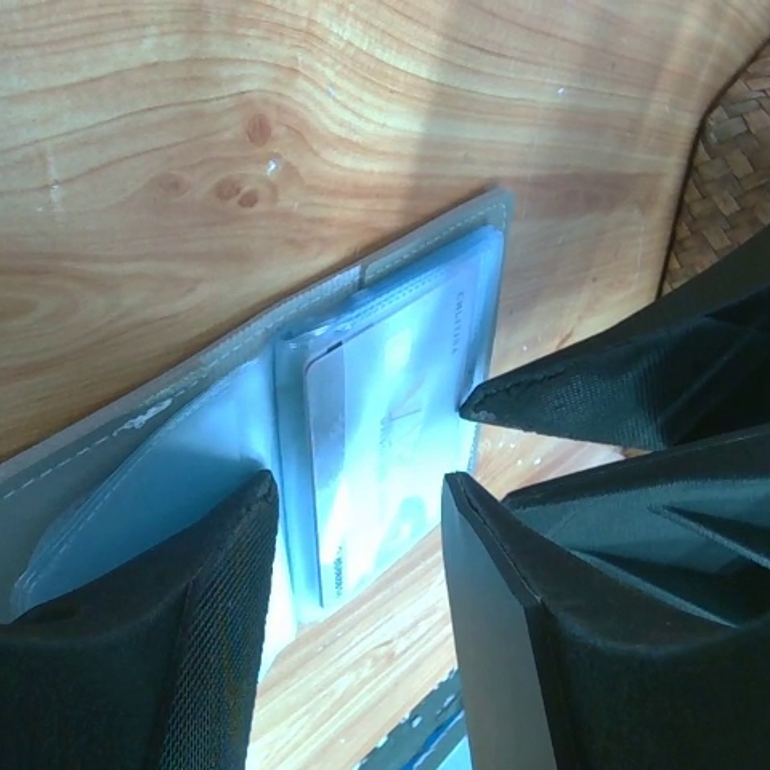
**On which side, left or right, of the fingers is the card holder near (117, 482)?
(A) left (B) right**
A

